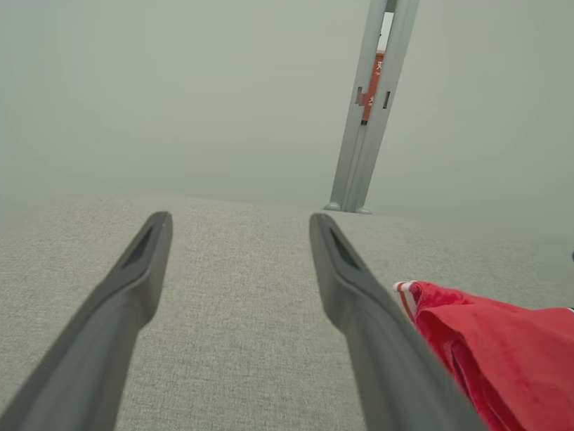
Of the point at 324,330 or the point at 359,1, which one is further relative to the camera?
the point at 359,1

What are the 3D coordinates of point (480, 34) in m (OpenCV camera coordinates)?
(0.361, -0.340, 0.688)

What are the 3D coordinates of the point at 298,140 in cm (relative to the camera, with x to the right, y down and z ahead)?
(2.6, -16.7, 77.3)

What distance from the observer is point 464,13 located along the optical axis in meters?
0.669

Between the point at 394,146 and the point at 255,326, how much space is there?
60.8 cm

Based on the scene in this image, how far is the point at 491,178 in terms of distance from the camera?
0.829 meters

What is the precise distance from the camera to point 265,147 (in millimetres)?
774

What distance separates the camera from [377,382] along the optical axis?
0.068m

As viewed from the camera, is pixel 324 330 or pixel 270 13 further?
pixel 270 13

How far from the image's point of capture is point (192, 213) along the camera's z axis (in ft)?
1.458

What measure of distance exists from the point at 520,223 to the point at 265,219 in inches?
28.11

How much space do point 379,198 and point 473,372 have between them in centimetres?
62.5

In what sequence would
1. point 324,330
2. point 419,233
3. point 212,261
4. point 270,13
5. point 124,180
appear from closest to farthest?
1. point 324,330
2. point 212,261
3. point 419,233
4. point 270,13
5. point 124,180

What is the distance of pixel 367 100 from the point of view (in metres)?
0.745

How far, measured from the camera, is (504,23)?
682 mm

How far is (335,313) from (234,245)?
0.989ft

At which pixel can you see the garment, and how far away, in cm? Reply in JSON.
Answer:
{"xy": [539, 372], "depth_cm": 24.5}

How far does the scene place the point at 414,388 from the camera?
64mm
